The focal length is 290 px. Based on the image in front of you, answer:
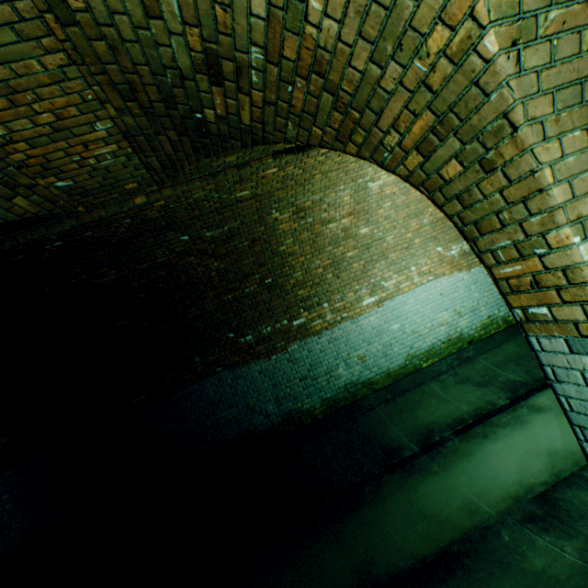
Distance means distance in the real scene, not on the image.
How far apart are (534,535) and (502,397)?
2.84 metres

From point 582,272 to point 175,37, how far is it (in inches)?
95.8

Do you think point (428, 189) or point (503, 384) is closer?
point (428, 189)

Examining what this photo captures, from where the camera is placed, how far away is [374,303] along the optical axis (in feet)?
21.0

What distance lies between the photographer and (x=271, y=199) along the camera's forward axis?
15.8 ft

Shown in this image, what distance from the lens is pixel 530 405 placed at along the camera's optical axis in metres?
4.86

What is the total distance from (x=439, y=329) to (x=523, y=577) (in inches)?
182

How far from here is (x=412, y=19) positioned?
3.98 ft

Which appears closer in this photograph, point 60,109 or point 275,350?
point 60,109

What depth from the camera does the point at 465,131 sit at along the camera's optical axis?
1424mm

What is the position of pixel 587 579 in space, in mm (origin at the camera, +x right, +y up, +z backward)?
(2157, -2096, -2160)

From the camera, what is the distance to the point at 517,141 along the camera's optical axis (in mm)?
1274

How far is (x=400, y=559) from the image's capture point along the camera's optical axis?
3209 mm

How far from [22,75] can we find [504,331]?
8.36 m

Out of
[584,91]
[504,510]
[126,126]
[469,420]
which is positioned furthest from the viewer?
[469,420]

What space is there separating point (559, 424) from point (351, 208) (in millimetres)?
4683

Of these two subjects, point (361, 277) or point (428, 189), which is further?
point (361, 277)

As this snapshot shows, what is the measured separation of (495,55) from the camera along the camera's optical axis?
1.13 meters

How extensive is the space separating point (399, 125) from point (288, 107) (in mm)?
790

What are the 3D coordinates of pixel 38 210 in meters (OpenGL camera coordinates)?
(-2.49, 0.81, -2.86)

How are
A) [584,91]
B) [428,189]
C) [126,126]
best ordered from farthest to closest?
1. [126,126]
2. [428,189]
3. [584,91]

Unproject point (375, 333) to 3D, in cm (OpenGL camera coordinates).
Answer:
(176, -86, -636)

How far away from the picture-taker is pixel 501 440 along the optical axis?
435 centimetres
